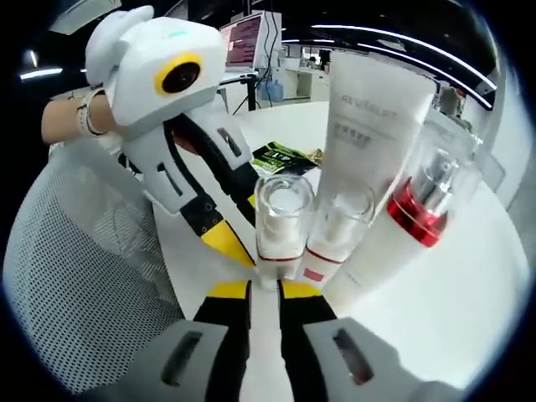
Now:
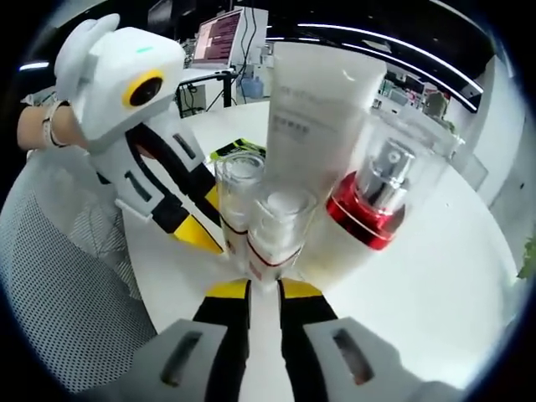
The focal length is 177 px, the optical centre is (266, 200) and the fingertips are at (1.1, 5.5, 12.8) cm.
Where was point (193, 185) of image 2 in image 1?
[237, 185]
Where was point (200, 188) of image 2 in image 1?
[243, 188]
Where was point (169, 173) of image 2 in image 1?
[211, 170]
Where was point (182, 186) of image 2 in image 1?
[225, 185]
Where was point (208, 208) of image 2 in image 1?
[249, 211]
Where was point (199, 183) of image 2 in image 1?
[243, 184]
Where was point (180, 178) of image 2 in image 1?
[223, 177]
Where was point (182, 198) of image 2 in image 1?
[221, 198]
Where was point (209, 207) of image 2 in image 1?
[251, 210]
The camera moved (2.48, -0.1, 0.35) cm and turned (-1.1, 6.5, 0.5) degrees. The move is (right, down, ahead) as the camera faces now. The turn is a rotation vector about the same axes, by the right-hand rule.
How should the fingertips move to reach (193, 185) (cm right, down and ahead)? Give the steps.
In image 1: (237, 185)
Lens distortion: too large to triangulate
Depth by eye ≈ 13.3 cm
Right of the camera ≈ -5.8 cm
Down from the camera ≈ -1.2 cm
Offset = (right, down, depth) − fingertips = (-5.8, -1.2, 13.3) − (1.1, 5.5, 12.8) = (-6.9, -6.7, 0.5) cm
Would closing now pinch that exact spot? no
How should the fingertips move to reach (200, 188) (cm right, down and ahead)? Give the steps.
In image 1: (243, 188)
Lens distortion: too large to triangulate
Depth by eye ≈ 13.6 cm
Right of the camera ≈ -5.3 cm
Down from the camera ≈ -1.0 cm
Offset = (right, down, depth) − fingertips = (-5.3, -1.0, 13.6) − (1.1, 5.5, 12.8) = (-6.4, -6.5, 0.8) cm
Would closing now pinch that exact spot? no
